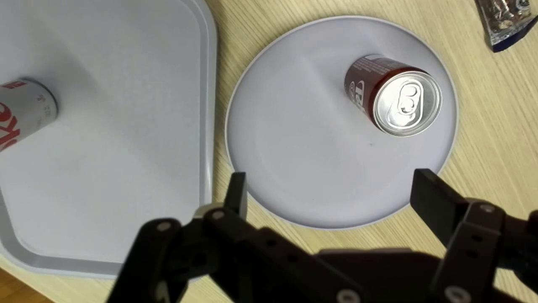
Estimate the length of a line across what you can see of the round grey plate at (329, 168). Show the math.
Actual size: about 26.1 cm
Opposite edges: (260, 204), (419, 39)
Apparent size = sqrt((419 - 260)^2 + (204 - 39)^2) = 229 px
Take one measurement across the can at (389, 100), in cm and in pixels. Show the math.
Actual size: about 5.4 cm
Opposite edges: (380, 129), (402, 63)
Apparent size = sqrt((402 - 380)^2 + (129 - 63)^2) = 70 px
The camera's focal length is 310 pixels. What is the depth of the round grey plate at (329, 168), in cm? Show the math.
Distance from the camera = focal length * actual size / apparent size = 310 * 26.1 / 229 = 35.3 cm
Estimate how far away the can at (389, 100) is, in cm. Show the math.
Distance from the camera = focal length * actual size / apparent size = 310 * 5.4 / 70 = 23.9 cm
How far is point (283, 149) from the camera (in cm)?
37.7
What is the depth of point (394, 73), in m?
0.236
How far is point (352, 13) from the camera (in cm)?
31.3
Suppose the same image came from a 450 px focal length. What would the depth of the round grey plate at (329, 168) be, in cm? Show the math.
Distance from the camera = focal length * actual size / apparent size = 450 * 26.1 / 229 = 51.3 cm
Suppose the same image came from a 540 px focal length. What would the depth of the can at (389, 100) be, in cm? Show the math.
Distance from the camera = focal length * actual size / apparent size = 540 * 5.4 / 70 = 41.7 cm
